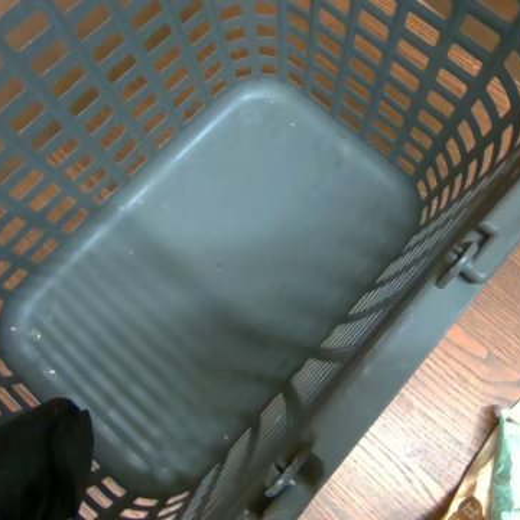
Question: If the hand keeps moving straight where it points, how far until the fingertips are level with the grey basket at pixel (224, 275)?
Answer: The grey basket at pixel (224, 275) is 12.3 in ahead.

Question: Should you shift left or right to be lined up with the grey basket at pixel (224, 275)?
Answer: Should be left.

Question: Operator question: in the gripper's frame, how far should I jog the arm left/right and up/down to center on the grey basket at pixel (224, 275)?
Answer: Aligning the claw with the grey basket at pixel (224, 275) in the end effector's frame takes 3.2 in to the left and 5.1 in down.

